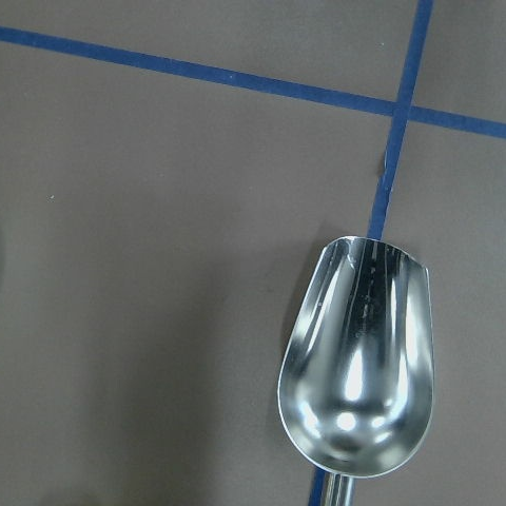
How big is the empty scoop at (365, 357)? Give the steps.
Physical span: about 15.0 cm
Edge pixels: (333, 473), (396, 248)
Span in pixels = sqrt((396 - 333)^2 + (473 - 248)^2) = 234 px
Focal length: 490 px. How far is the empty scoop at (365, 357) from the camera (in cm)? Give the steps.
Distance = focal length * physical span / span in pixels = 490 * 15.0 / 234 = 31.4 cm
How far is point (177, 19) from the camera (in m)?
0.334
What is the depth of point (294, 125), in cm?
33.4
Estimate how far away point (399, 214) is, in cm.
33.3
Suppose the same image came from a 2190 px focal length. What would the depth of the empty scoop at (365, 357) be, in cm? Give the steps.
Distance = focal length * physical span / span in pixels = 2190 * 15.0 / 234 = 140.4 cm
